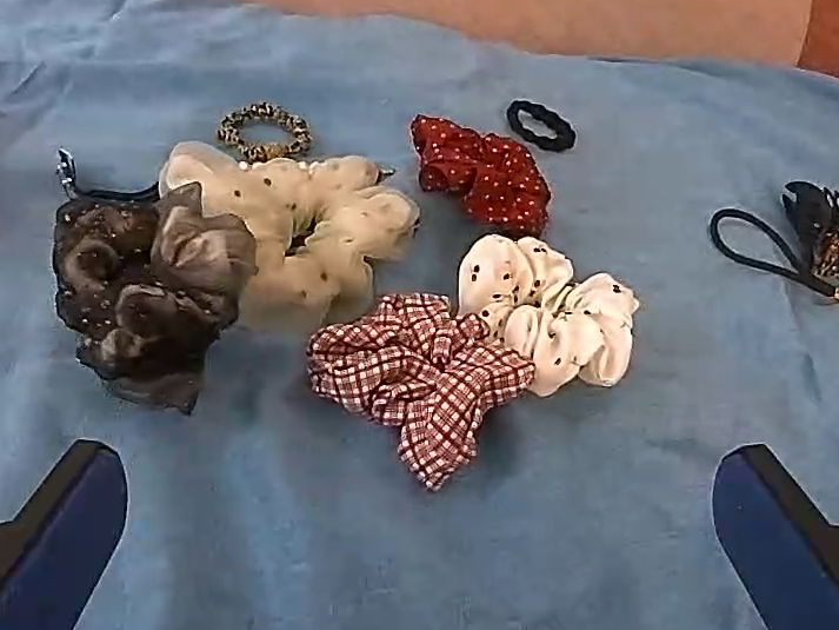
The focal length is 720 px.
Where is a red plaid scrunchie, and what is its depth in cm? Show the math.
Location: (423, 371)
Edges: (373, 420), (462, 316)
Apparent size = sqrt((462 - 373)**2 + (420 - 316)**2) = 137 px
Actual size ~ 6.0 cm
Distance from the camera = focal length * actual size / apparent size = 720 * 6.0 / 137 = 31.5 cm
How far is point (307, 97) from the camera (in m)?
0.513
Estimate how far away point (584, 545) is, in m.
0.270
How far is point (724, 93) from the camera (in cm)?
63.2
